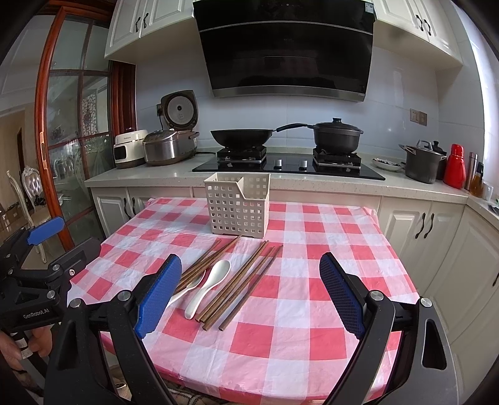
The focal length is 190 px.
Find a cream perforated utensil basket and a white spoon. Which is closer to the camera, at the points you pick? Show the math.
Cream perforated utensil basket: pixel (238, 197), depth ≈ 44.8 cm
White spoon: pixel (220, 269), depth ≈ 36.4 cm
Depths: 36.4 < 44.8
Answer: white spoon
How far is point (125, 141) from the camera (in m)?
0.944
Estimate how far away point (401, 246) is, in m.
0.677
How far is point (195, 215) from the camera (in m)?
0.618
